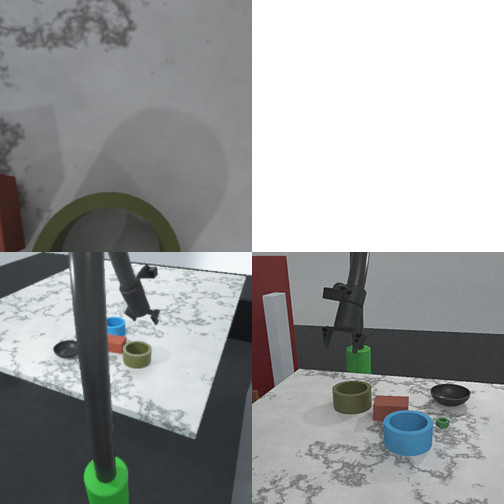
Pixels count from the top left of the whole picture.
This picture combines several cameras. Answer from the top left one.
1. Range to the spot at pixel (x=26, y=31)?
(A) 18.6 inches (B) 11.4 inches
B
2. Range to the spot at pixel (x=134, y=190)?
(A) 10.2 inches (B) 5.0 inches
A
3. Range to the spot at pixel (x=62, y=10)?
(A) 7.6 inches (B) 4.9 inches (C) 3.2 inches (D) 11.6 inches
D
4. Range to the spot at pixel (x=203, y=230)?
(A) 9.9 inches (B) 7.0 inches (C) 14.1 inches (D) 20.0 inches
A
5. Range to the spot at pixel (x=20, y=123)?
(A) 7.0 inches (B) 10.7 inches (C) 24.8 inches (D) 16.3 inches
B
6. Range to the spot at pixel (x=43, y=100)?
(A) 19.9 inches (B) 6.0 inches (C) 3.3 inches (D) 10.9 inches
D
